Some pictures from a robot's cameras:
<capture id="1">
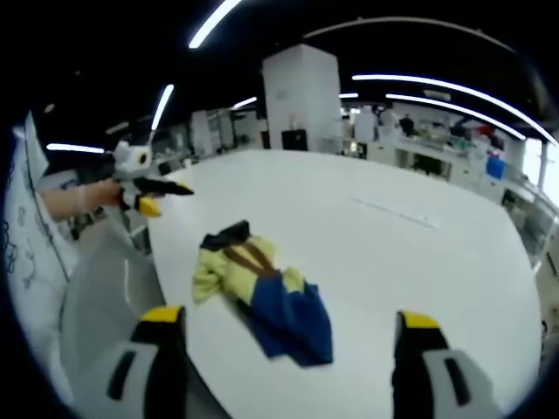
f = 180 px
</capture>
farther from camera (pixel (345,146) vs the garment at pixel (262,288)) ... Pixel (345,146).
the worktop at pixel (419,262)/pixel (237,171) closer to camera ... The worktop at pixel (419,262).
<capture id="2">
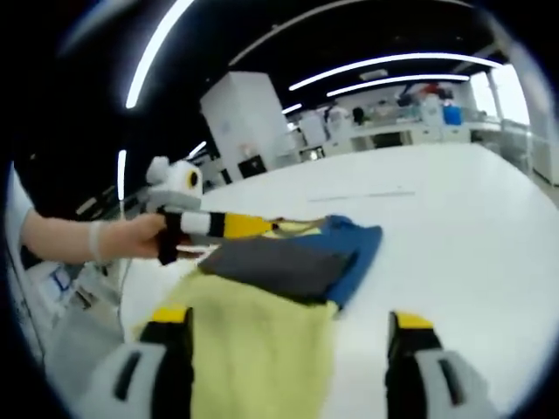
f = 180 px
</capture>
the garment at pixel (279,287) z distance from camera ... 23 centimetres.
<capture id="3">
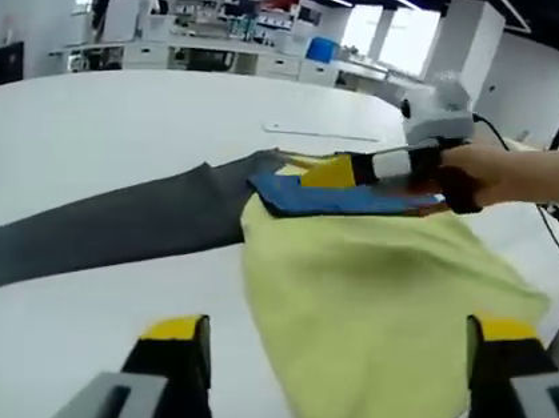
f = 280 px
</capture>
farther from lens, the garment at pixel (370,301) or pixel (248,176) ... Pixel (248,176).
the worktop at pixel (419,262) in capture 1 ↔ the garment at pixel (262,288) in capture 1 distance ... 31 centimetres.
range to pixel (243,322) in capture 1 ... 24 centimetres.
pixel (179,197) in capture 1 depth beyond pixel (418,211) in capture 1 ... 30 centimetres.
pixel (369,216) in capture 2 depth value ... 32 centimetres.
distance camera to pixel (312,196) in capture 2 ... 53 centimetres.
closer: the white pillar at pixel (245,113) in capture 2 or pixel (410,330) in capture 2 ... Pixel (410,330) in capture 2.
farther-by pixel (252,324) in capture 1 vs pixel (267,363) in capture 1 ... 4 centimetres.
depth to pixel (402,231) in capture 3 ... 34 centimetres.
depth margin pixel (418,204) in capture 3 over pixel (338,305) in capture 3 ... 16 centimetres.
